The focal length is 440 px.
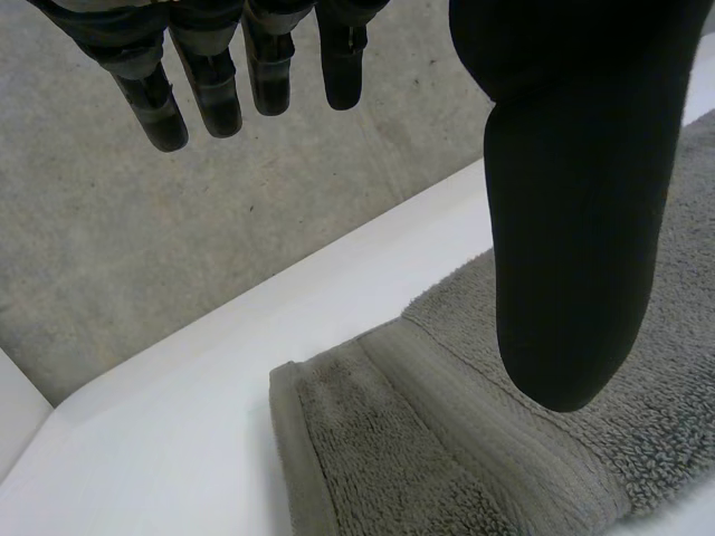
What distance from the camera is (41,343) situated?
1.855 ft

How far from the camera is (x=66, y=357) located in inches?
22.73

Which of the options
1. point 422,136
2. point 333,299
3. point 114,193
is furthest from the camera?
point 422,136

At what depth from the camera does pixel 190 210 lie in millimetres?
592

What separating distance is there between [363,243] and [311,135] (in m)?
0.177

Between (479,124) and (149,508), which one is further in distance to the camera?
(479,124)

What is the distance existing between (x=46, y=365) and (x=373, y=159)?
1.739ft

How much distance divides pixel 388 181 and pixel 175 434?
1.517 feet

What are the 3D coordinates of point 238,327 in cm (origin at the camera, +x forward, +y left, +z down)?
(51.6, 14.1, 6.6)

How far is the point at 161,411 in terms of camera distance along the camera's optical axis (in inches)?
15.86

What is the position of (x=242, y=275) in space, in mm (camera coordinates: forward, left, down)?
(630, 166, 5)

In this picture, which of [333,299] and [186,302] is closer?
[333,299]

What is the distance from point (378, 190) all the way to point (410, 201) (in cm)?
5.2

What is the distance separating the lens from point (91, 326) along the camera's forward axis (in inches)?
22.83

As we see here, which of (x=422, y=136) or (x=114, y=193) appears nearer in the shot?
(x=114, y=193)

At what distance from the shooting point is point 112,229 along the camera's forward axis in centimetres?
56.6

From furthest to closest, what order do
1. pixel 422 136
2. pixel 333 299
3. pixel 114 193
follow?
pixel 422 136
pixel 114 193
pixel 333 299

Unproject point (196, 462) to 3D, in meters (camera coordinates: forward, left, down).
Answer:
(0.304, 0.113, 0.134)

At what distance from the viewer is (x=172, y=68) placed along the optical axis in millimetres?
551

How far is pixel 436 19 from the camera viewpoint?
0.649 m

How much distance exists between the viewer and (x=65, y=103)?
1.720 feet

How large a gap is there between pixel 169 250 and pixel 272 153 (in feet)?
0.635

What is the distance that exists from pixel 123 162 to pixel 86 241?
113mm
